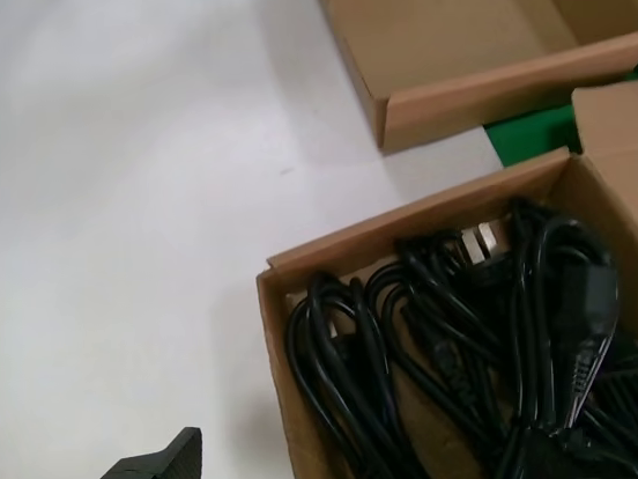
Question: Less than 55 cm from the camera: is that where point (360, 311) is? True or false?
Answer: True.

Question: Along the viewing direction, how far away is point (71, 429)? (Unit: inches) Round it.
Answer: Estimated at 11 in.

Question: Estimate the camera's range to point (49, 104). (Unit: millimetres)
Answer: Around 388 mm.

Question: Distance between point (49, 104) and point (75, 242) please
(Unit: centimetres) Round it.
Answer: Estimated: 14 cm.

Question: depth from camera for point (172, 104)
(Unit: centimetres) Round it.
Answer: The camera is 37 cm from point (172, 104).

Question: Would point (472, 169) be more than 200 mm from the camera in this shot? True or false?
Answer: True.

